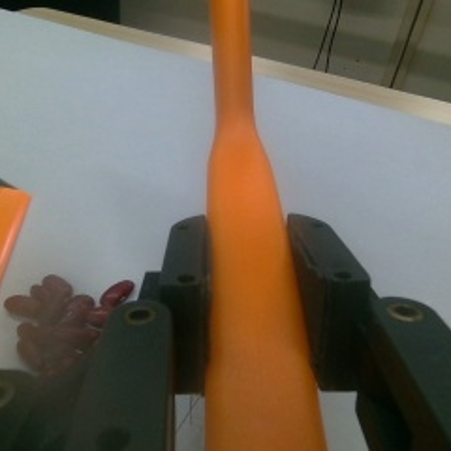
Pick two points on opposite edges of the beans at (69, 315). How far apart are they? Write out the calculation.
True size ≈ 5.0 cm
Opposite edges: (17, 344), (131, 281)
Size in the image = √((131 - 17)² + (344 - 281)²) = 130 px
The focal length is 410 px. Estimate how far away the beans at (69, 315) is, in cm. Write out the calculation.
Depth = focal length × true size / size in the image = 410 × 5.0 / 130 = 15.8 cm
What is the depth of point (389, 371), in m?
0.060
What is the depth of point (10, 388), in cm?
5.9
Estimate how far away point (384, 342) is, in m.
0.064
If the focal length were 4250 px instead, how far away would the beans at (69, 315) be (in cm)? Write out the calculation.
Depth = focal length × true size / size in the image = 4250 × 5.0 / 130 = 163.5 cm
